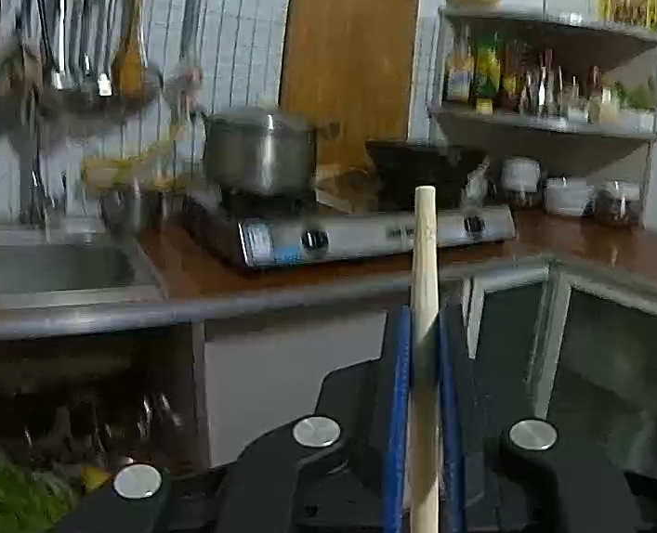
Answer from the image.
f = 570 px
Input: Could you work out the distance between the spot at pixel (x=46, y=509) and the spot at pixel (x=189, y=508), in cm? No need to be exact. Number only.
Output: 110
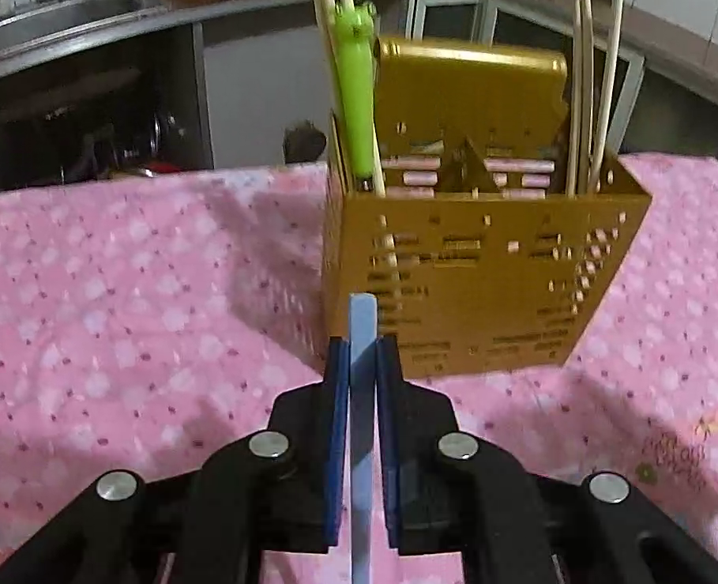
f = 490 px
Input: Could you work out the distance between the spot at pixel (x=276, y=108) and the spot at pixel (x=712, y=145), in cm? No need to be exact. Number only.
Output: 113
